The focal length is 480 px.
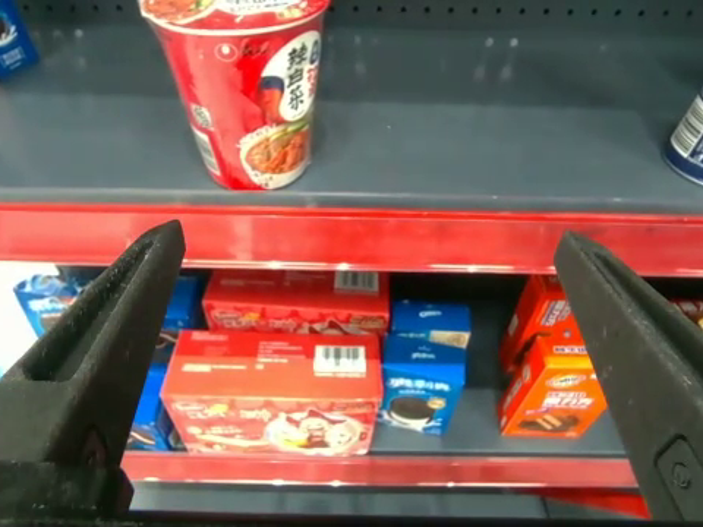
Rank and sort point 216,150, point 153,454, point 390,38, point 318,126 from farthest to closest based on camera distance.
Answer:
point 153,454 > point 390,38 > point 318,126 > point 216,150

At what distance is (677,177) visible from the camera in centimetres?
33.7

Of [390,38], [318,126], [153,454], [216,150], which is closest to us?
[216,150]

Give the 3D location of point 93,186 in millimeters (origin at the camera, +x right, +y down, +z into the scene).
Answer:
(-169, -50, 305)

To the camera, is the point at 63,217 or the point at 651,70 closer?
the point at 63,217

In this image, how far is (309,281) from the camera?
1.958ft

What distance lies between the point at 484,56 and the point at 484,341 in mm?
435

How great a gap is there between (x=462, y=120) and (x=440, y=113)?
1.9cm

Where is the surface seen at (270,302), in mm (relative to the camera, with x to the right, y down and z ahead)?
(-98, 47, 575)

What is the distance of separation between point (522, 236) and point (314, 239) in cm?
12.4

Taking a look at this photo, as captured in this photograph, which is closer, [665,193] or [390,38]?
[665,193]

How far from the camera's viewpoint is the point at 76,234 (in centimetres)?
30.5

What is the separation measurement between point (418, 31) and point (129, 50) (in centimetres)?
28.1

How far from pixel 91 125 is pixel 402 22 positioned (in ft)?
1.081

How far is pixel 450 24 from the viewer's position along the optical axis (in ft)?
1.661

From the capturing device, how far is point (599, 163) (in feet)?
1.132

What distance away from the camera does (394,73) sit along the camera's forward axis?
42.8 centimetres

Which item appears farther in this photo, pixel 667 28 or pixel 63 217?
pixel 667 28

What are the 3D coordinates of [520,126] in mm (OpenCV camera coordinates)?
(130, -105, 375)

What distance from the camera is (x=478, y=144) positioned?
0.357 meters

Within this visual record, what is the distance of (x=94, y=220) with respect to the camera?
0.300 m

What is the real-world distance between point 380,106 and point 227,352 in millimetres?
318

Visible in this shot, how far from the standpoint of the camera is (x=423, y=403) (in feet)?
1.973
